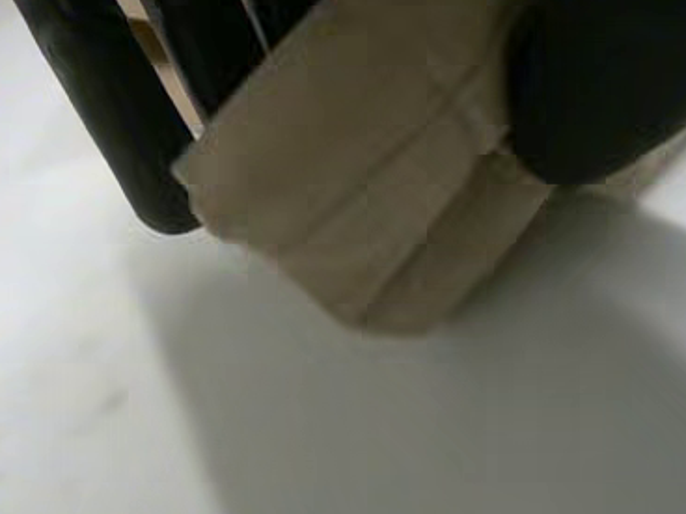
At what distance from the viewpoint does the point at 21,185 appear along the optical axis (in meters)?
0.266

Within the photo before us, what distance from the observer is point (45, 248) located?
22.2cm

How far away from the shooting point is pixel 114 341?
0.177m

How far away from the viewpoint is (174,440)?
14.9 centimetres

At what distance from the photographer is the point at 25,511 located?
0.493 feet

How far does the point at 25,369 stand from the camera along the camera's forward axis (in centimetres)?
18.4

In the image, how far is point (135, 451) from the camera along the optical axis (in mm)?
150
